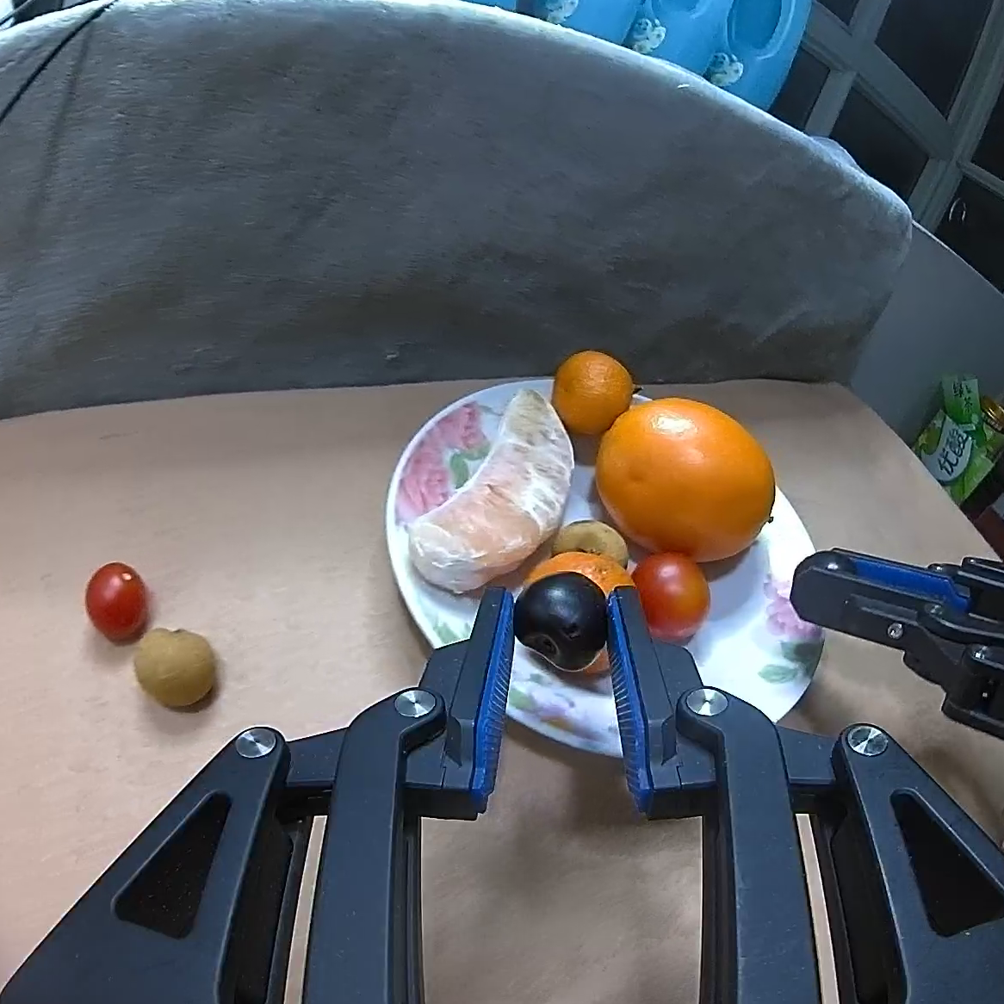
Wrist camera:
Prompt: Is a gripper opening of 9cm too small to fit around the peeled citrus segment?
(A) Yes
(B) No
Response: B

Prompt: Does the cherry tomato @ (115, 598) lie closer to the camera than the red tomato @ (672, 591), or farther from it?
(A) farther
(B) closer
Response: B

Prompt: Choose right or left: which side of the longan is the red tomato @ (672, 591) on in the image?
(A) left
(B) right
Response: B

Prompt: The cherry tomato @ (115, 598) is the goal; which way does the flowered plate @ (778, 650) move relative to the camera: farther or closer?
(A) farther
(B) closer
Response: B

Prompt: To get to the cherry tomato @ (115, 598) in this view, which way must the red tomato @ (672, 591) slide, left or right?
(A) right
(B) left
Response: B

Prompt: Across the image, toward the flowered plate @ (778, 650), which way does the green carton @ (955, 433) need to go? Left or right?
(A) left
(B) right
Response: A

Prompt: For the peeled citrus segment @ (497, 500) to reach the location of the green carton @ (955, 433), what distances along the camera's left/right, up/down and forward/back are needed?
(A) left by 55.7cm, down by 5.5cm, forward by 38.3cm
(B) left by 55.7cm, up by 5.5cm, forward by 38.3cm
(C) right by 55.7cm, down by 5.5cm, forward by 38.3cm
(D) right by 55.7cm, up by 5.5cm, forward by 38.3cm
Response: D

